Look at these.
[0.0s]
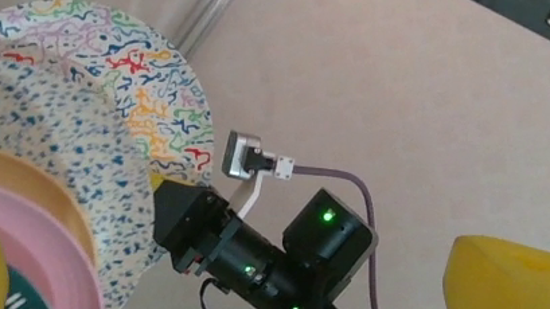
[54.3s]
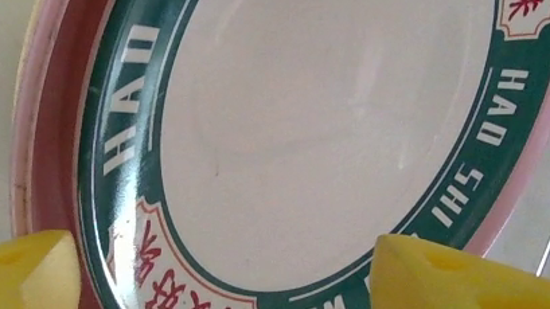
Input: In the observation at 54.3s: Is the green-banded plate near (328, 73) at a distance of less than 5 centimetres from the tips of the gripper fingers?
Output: no
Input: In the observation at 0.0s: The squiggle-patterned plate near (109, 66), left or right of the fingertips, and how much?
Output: 10.0 centimetres left, more or less.
